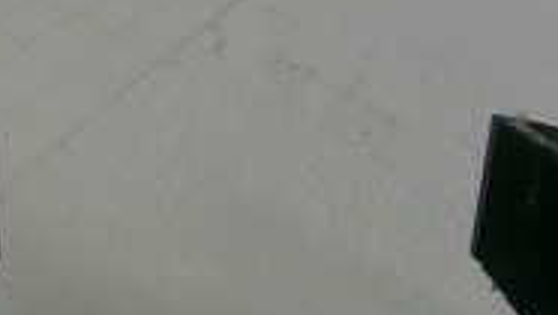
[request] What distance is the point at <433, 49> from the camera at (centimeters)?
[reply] 22.9 centimeters
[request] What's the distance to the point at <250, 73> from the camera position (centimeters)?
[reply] 20.9 centimeters
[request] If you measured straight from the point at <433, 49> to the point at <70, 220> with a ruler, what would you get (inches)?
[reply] 5.3 inches
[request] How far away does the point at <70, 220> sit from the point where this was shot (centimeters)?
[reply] 16.2 centimeters
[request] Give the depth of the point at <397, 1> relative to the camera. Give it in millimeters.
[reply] 246 millimeters
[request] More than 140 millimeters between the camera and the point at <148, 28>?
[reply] yep
